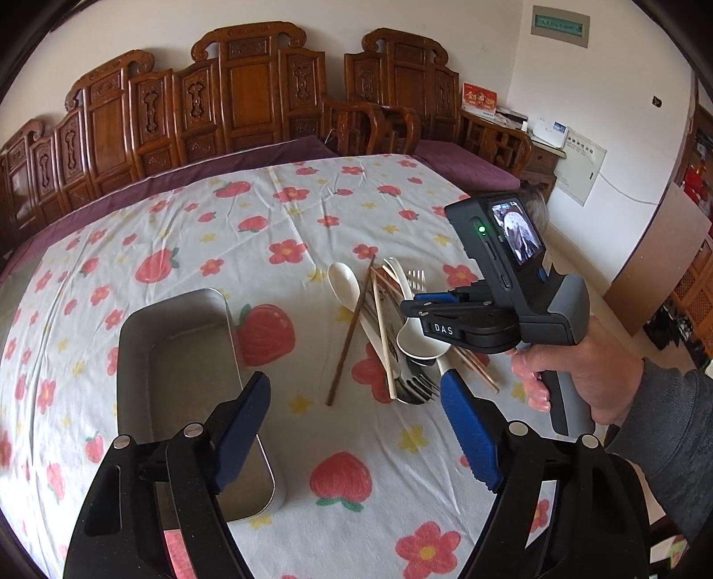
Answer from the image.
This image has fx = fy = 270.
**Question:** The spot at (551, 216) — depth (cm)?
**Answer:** about 143.7 centimetres

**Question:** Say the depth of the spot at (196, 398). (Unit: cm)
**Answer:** about 21.9 centimetres

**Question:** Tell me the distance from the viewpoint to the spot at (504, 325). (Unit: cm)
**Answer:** about 15.3 centimetres

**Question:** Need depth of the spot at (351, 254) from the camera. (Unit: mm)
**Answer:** about 375 millimetres

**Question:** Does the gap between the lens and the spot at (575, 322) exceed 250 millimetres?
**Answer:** nope

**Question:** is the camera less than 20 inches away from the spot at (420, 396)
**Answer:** yep

